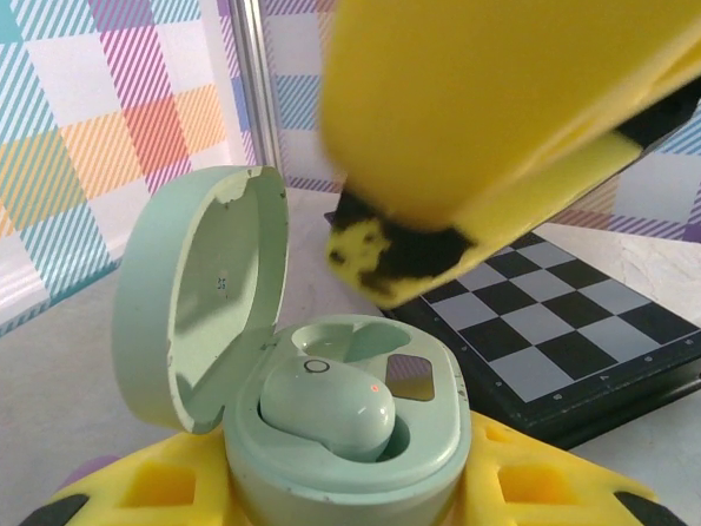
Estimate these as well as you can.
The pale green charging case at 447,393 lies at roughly 7.9 centimeters from the camera.
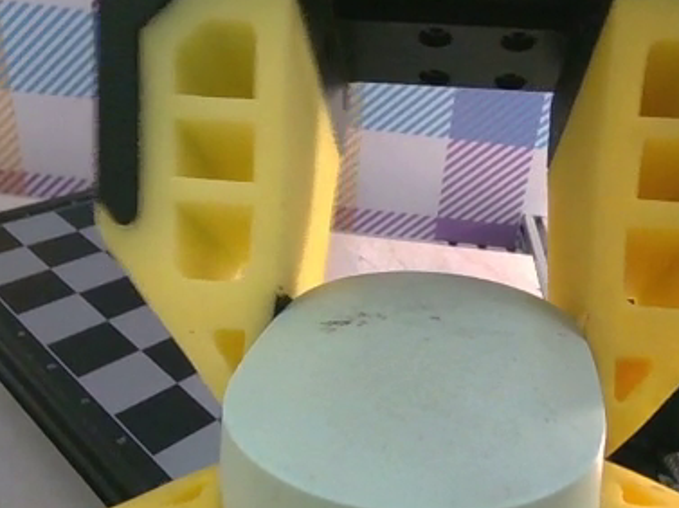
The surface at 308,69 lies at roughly 10.6 centimeters from the camera.
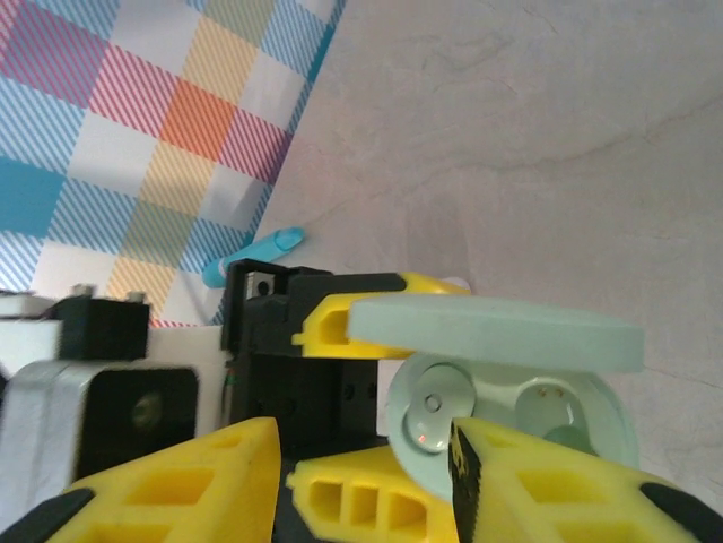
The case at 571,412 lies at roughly 9.7 centimeters from the camera.
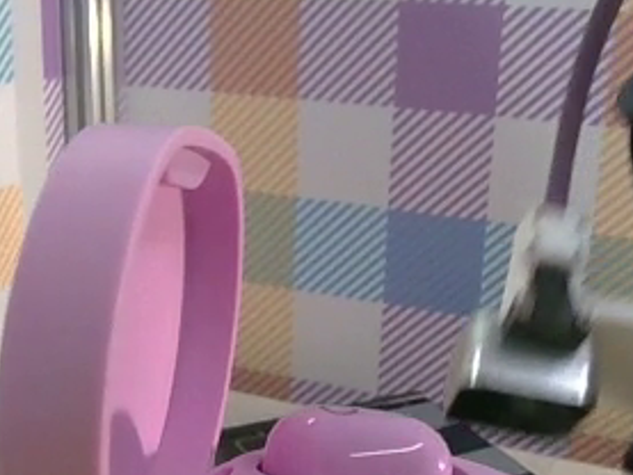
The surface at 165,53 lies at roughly 84.1 centimeters from the camera.
